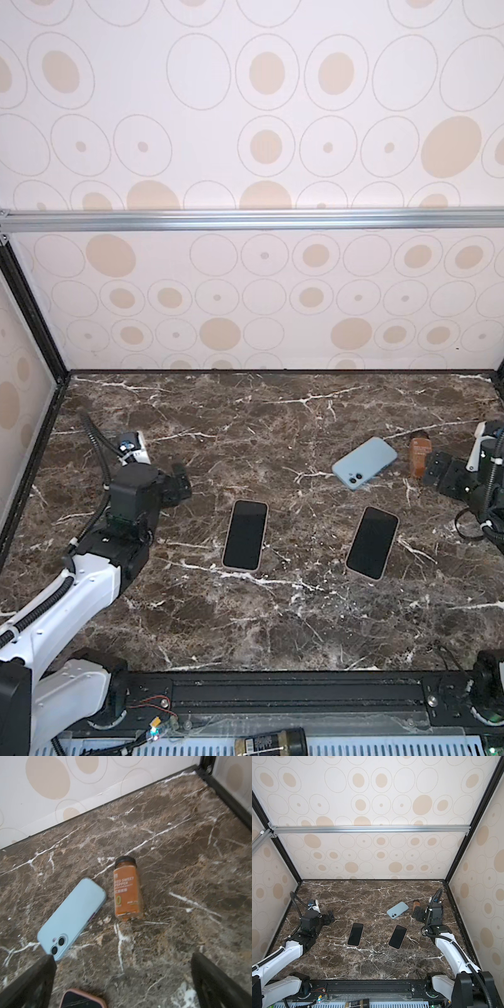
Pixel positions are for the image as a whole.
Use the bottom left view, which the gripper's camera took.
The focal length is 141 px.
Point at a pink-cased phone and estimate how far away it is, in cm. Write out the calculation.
Position in the image: (82, 998)
Edge pixels: (61, 997), (100, 997)
Apparent span = 100 - 61 = 39 px
Physical span ~ 6.3 cm
Depth = focal length * physical span / apparent span = 141 * 6.3 / 39 = 22.8 cm
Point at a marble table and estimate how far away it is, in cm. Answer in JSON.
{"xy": [205, 865], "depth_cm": 25.9}
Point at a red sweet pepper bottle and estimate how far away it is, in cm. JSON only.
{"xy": [126, 891], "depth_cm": 23.0}
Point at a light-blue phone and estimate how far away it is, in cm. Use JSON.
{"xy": [72, 918], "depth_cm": 27.4}
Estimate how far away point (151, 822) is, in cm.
33.9
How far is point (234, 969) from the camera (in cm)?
18.8
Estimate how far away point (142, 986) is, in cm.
20.7
